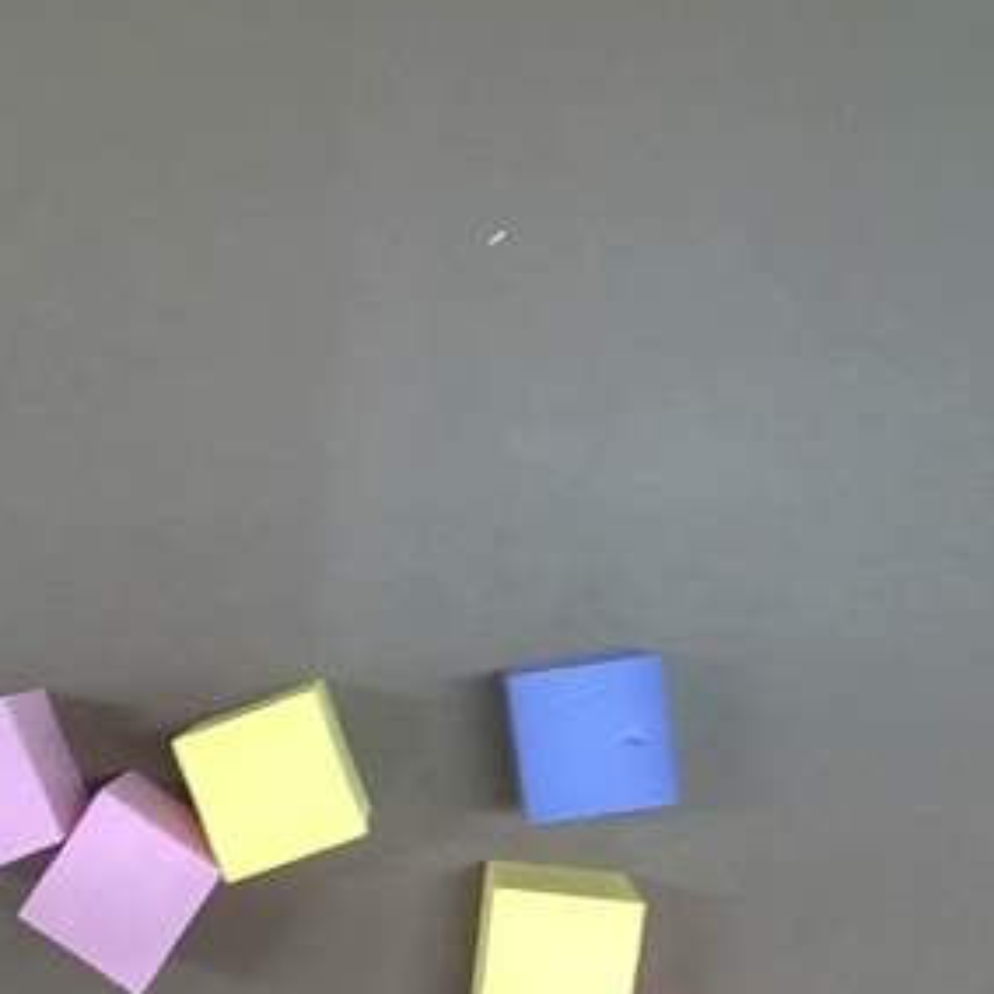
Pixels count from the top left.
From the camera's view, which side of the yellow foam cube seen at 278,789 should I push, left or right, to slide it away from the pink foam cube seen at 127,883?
left

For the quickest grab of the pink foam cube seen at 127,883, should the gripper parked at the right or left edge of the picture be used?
left

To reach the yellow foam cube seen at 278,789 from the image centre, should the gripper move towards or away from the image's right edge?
away from

